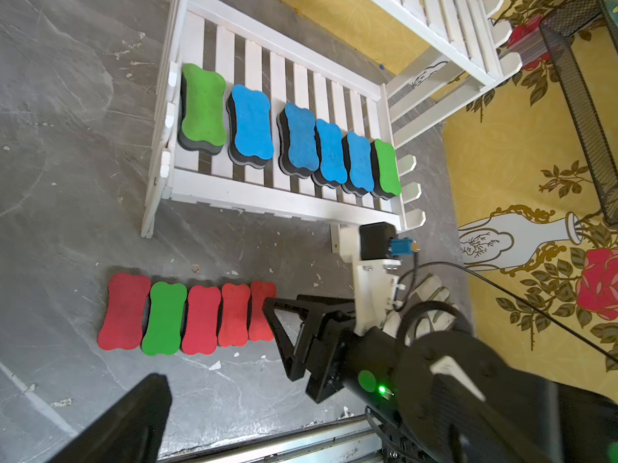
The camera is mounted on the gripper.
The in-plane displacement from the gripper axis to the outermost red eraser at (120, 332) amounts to 17.6 cm to the left and 12.3 cm down.
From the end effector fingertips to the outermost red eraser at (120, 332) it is 25.9 cm.
